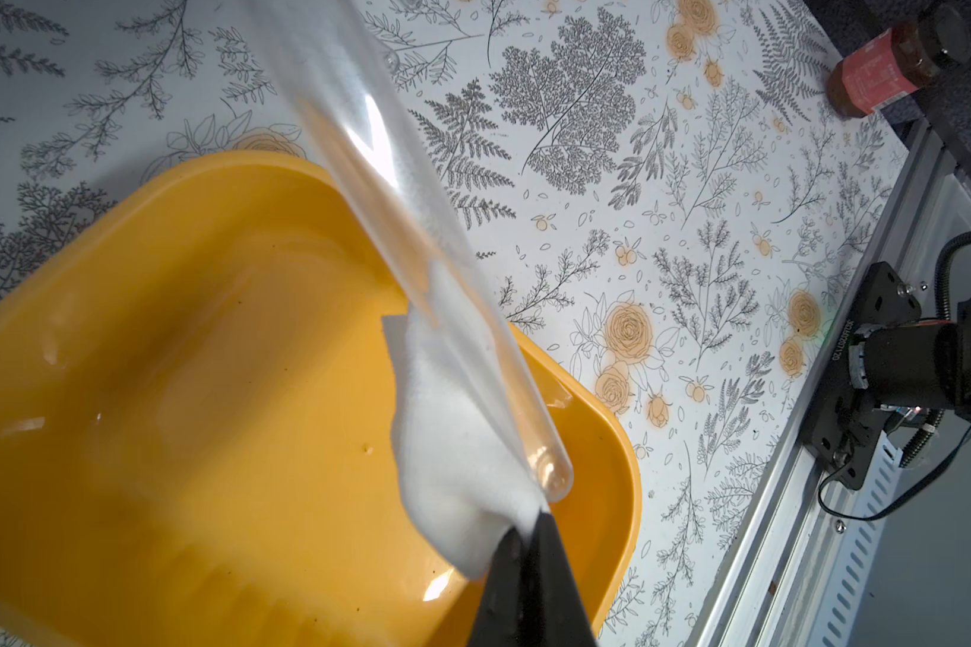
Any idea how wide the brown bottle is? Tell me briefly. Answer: I'd estimate 5.5 centimeters.
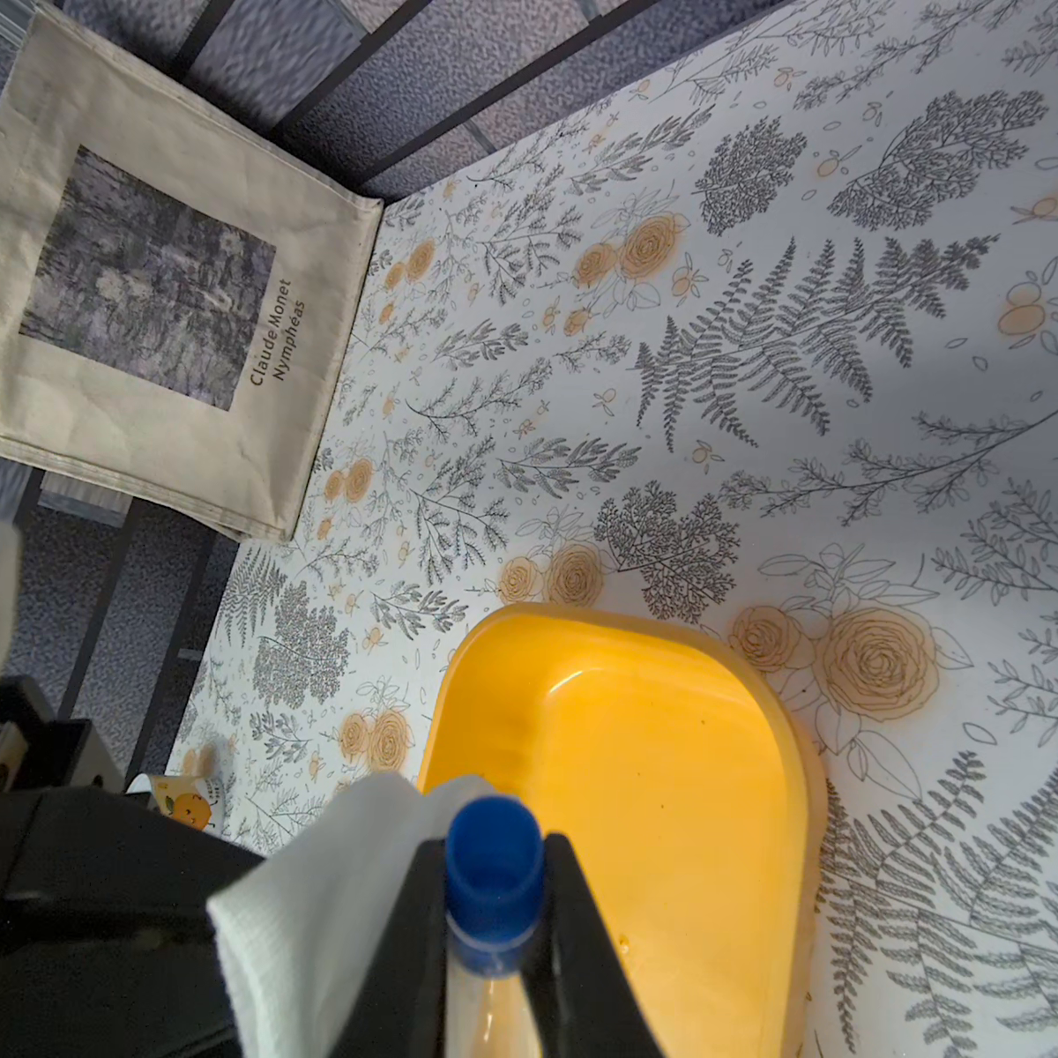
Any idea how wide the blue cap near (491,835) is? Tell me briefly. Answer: I'd estimate 1.3 centimeters.
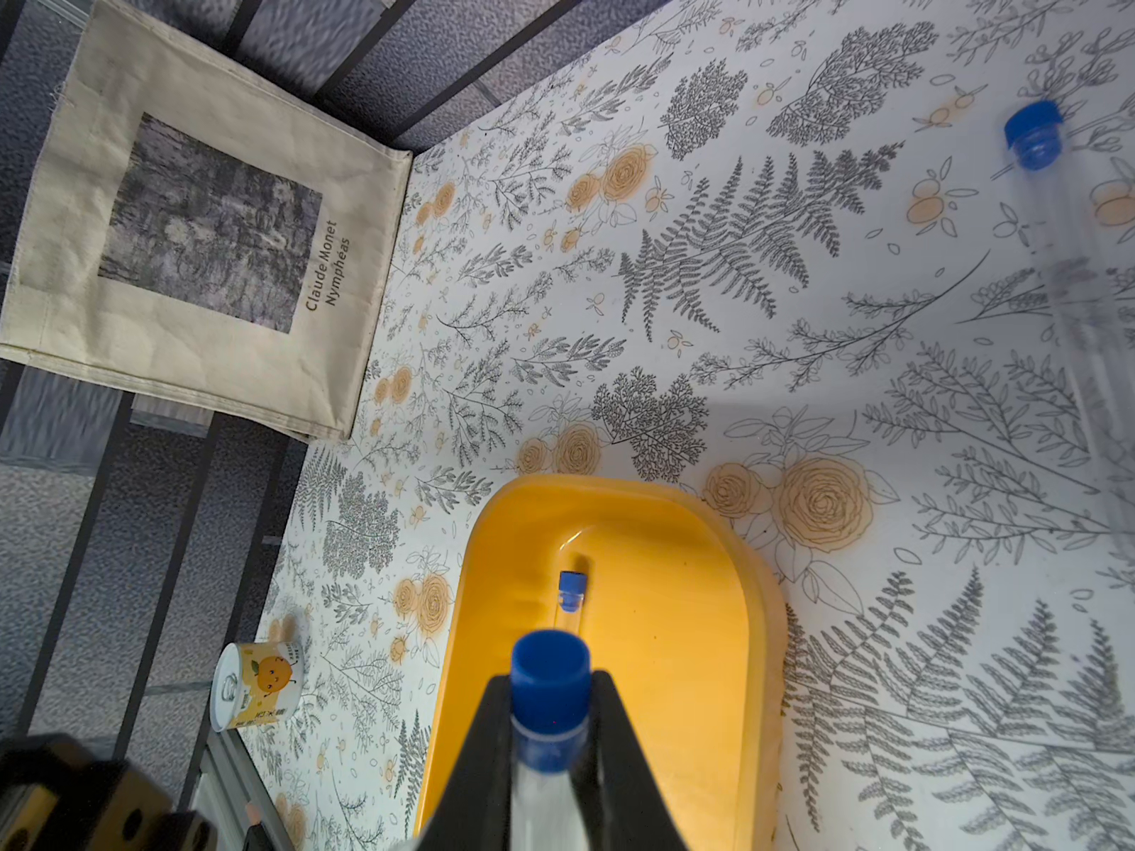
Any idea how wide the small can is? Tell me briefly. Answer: I'd estimate 9.0 centimeters.
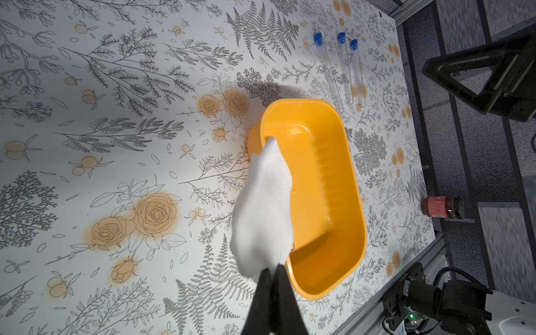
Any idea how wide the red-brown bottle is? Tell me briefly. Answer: I'd estimate 5.6 centimeters.
